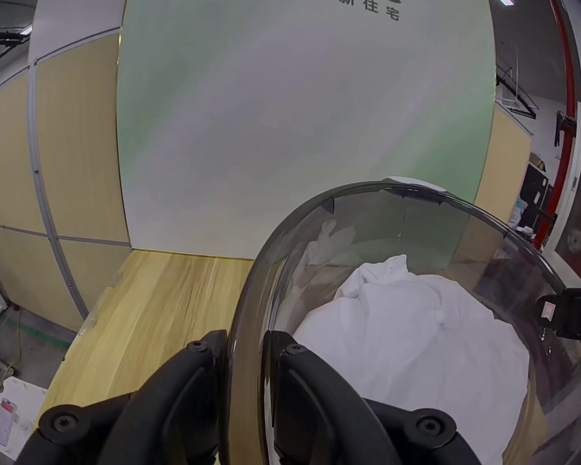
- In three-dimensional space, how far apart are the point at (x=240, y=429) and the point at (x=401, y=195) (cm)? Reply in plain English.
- The distance is about 24.4 centimetres.
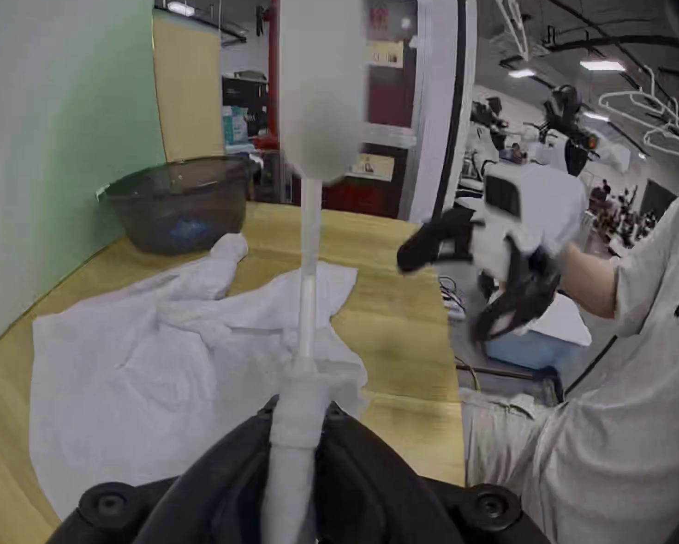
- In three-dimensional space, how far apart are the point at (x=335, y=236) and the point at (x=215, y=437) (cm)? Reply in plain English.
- The distance is about 47.4 centimetres.
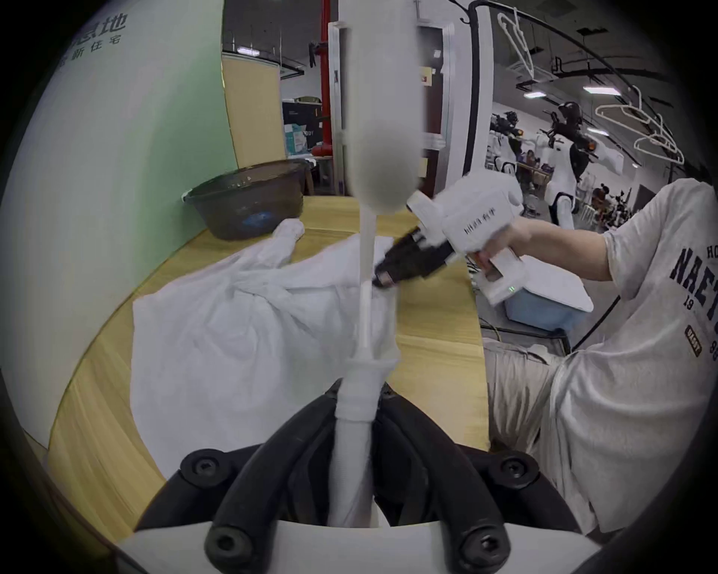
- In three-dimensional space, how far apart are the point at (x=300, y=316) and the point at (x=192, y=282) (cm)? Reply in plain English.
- The distance is about 26.6 centimetres.
